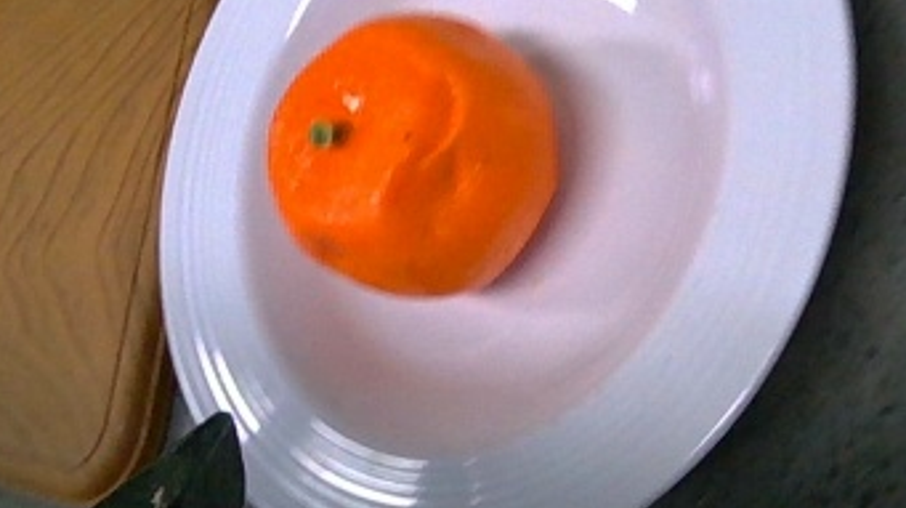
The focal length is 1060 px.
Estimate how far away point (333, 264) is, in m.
0.264
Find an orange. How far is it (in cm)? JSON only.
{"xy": [415, 163], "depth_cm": 24.6}
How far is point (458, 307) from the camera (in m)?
0.293
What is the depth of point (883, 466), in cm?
23.1
